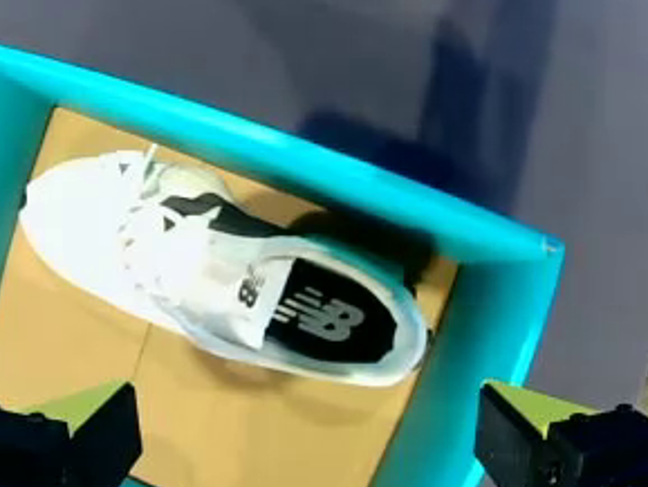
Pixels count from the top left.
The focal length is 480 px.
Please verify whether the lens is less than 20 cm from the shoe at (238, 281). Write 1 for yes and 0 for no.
0
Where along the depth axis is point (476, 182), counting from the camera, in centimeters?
Somewhere near 36.4 cm.
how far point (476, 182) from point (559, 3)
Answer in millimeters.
It comes to 203 mm.
